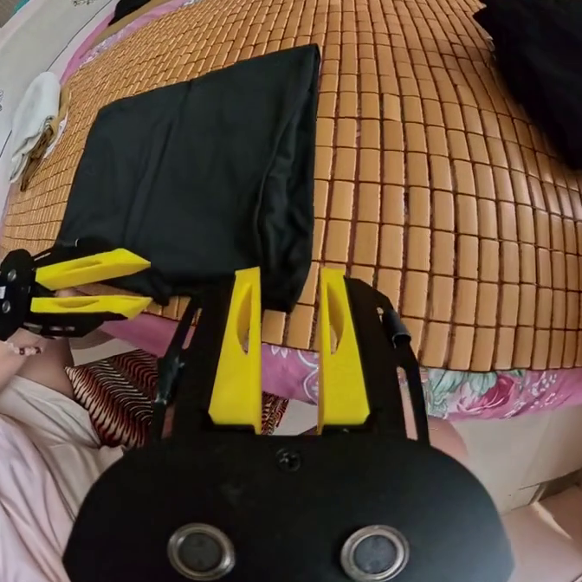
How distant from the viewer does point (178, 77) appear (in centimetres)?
32.7

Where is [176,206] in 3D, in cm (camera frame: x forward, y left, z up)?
(26.8, 14.2, 10.2)

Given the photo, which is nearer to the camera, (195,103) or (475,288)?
(475,288)

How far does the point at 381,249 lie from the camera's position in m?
0.222

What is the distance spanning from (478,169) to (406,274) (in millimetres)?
152

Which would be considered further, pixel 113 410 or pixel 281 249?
pixel 113 410

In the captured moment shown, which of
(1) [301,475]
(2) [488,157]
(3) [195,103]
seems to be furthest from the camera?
(3) [195,103]

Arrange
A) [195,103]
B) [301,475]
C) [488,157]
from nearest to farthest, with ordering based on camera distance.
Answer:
[301,475], [488,157], [195,103]

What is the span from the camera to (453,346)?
0.660ft

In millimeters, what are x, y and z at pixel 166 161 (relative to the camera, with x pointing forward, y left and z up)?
(277, 171, 174)

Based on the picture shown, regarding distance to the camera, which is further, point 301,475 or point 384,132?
point 384,132

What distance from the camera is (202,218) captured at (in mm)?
259

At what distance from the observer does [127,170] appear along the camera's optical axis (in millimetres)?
288

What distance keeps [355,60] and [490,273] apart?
0.332 meters

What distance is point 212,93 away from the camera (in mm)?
272

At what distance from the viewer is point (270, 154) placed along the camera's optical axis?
0.793ft

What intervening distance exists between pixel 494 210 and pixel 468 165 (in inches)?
2.25

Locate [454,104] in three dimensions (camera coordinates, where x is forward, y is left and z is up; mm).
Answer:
(204, -206, 227)

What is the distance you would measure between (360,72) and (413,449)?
0.387m

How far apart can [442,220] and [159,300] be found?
0.327 meters

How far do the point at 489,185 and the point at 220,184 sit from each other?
306 millimetres

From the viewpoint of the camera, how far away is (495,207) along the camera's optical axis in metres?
0.195

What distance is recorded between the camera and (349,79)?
23.9cm
